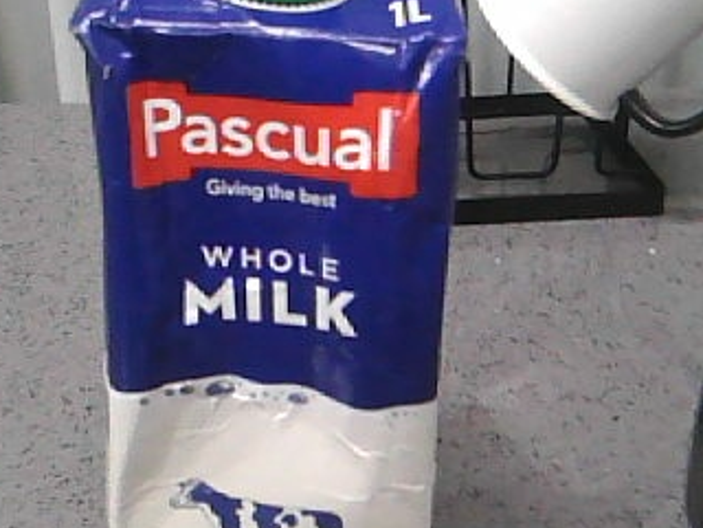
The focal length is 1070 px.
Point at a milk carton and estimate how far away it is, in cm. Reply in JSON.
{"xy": [271, 31], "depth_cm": 19.5}
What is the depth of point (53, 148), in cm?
60.8
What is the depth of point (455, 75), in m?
0.197
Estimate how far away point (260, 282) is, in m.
0.216
